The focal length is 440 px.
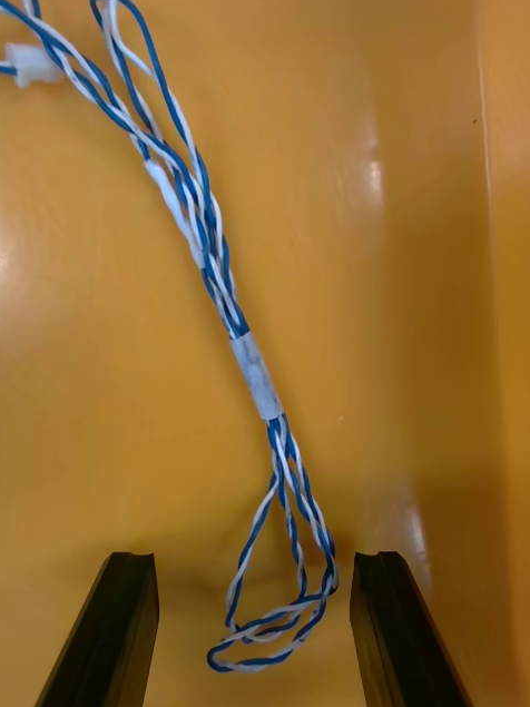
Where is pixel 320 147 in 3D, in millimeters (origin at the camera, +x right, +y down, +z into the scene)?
(11, -43, 91)

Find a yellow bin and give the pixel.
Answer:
[98, 419]

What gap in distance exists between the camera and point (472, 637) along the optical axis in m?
0.121

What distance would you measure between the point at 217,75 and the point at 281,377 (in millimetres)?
64

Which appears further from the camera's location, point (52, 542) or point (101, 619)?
point (52, 542)

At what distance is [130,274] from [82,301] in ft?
0.038

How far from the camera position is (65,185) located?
0.087 meters

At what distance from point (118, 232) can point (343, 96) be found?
54 mm

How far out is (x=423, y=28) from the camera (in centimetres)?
8.9

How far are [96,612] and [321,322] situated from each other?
7.4 centimetres

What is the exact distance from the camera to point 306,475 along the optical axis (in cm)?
10.5

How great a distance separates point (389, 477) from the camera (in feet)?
0.355

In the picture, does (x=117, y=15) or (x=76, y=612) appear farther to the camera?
(x=76, y=612)

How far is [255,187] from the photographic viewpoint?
91 mm

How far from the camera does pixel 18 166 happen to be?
0.086 meters

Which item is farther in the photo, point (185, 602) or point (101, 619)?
point (185, 602)

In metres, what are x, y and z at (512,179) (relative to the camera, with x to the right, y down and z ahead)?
(0.051, -0.036, 0.091)

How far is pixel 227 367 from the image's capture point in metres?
0.098
